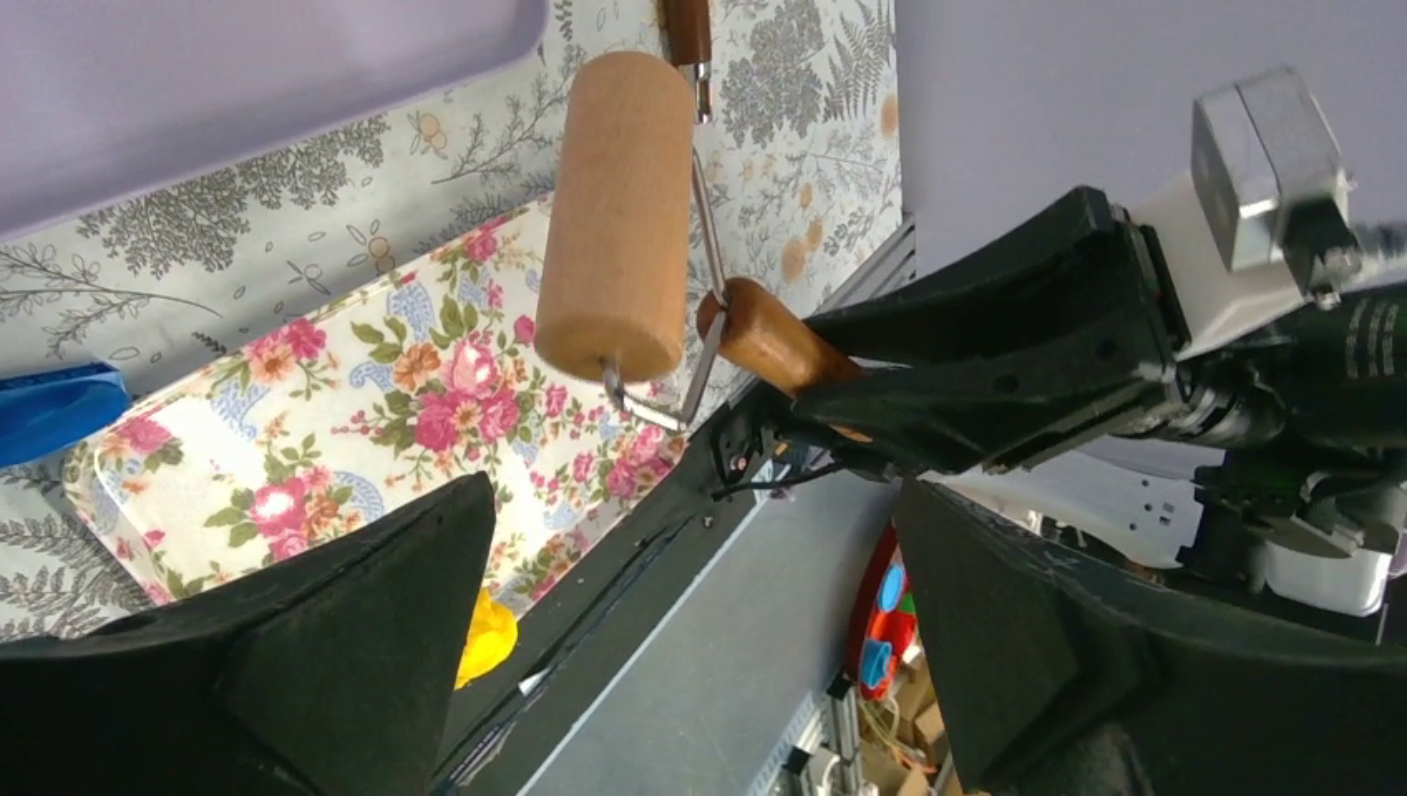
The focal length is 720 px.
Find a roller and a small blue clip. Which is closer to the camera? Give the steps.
Roller: pixel (613, 297), depth ≈ 17.5 cm
Small blue clip: pixel (60, 405), depth ≈ 22.7 cm
Depths: 17.5 < 22.7
Closer: roller
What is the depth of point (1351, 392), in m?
0.236
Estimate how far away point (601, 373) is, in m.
0.191
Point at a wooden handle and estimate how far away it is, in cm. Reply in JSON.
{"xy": [696, 45], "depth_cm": 42.8}
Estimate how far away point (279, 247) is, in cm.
28.5
